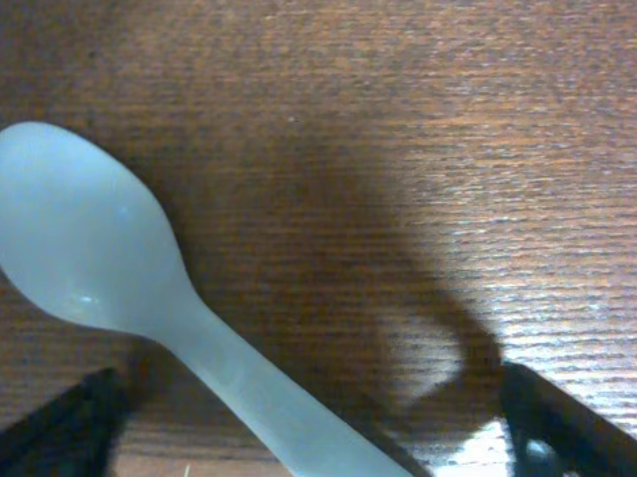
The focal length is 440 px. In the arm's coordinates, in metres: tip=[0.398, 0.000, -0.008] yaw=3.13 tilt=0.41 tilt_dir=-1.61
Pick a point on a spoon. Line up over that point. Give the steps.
Spoon: pixel (76, 228)
Where the gripper would land: (298, 391)
Error right in the image ≈ -0.046 m
Error up in the image ≈ 0.035 m
Image right, in the arm's axes = (cos(yaw), sin(yaw)) = (cos(3.13), sin(3.13)) = (-1.000, 0.012)
Image up, in the arm's axes = (-sin(yaw), cos(yaw)) = (-0.012, -1.000)
Move = error right × image right + error up × image up = -0.046 × (-1.000, 0.012) + 0.035 × (-0.012, -1.000) = (0.046, -0.036) m
Target = tip + move = (0.398, 0.000) + (0.046, -0.036) = (0.444, -0.036) m
Distance to move = √(0.046² + (-0.036)²) = 0.058 m
Already lined up (within 0.02 m)? 0.058 ≥ 0.02, so no
